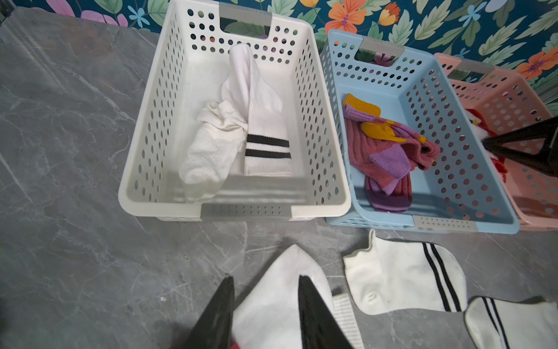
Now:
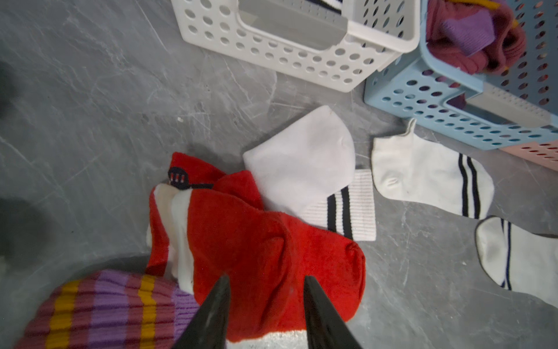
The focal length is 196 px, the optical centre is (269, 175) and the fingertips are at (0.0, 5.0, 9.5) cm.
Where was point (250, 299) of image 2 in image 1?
out of view
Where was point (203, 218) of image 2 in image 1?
out of view
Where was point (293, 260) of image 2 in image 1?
out of view
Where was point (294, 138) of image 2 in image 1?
[271, 286]
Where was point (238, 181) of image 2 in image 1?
out of view
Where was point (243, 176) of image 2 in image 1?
out of view
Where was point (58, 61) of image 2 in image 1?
[47, 278]
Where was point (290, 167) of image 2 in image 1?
[272, 320]
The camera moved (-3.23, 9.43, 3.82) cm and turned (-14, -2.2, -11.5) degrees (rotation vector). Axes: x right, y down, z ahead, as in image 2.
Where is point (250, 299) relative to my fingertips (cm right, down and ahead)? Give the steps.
Match in image 1: out of view, so can't triangulate
Estimated depth ≈ 11.5 cm
Right of the camera ≈ -1.1 cm
Down from the camera ≈ 6.8 cm
From the fingertips = (right, down, depth) - fingertips = (-1.1, 6.8, 11.5) - (0.0, 5.0, 9.5) = (-1.1, 1.8, 2.0) cm
Would closing now pinch that exact spot? no
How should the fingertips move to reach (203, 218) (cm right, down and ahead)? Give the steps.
Match in image 1: out of view, so can't triangulate
Estimated depth ≈ 13.1 cm
Right of the camera ≈ -4.4 cm
Down from the camera ≈ 2.7 cm
From the fingertips = (right, down, depth) - fingertips = (-4.4, 2.7, 13.1) - (0.0, 5.0, 9.5) = (-4.4, -2.3, 3.6) cm
Would closing now pinch that exact spot? no
